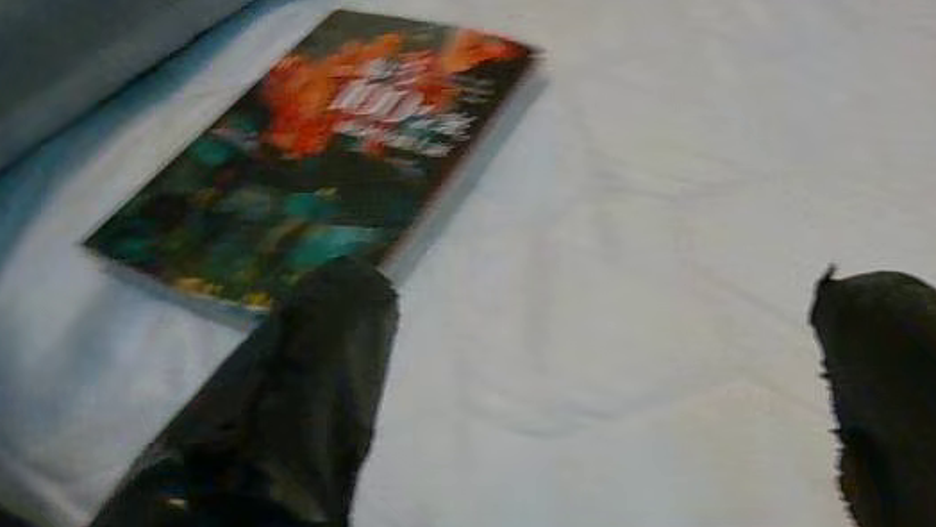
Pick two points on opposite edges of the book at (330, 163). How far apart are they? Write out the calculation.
True span ~ 20.7 cm
Opposite edges: (186, 297), (473, 31)
Apparent span = sqrt((473 - 186)**2 + (297 - 31)**2) = 391 px
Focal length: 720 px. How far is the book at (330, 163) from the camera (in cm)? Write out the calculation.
Depth = focal length * true span / apparent span = 720 * 20.7 / 391 = 38.1 cm
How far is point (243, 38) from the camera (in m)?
0.44
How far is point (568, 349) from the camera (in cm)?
30.1
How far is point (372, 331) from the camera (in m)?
0.09
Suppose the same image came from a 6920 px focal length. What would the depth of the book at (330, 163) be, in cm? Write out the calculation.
Depth = focal length * true span / apparent span = 6920 * 20.7 / 391 = 366.4 cm
